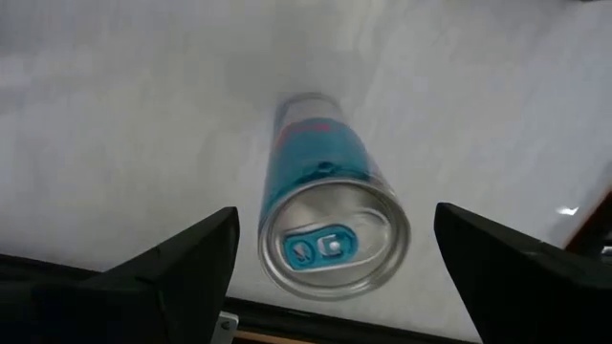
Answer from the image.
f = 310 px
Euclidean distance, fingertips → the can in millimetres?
5 mm.
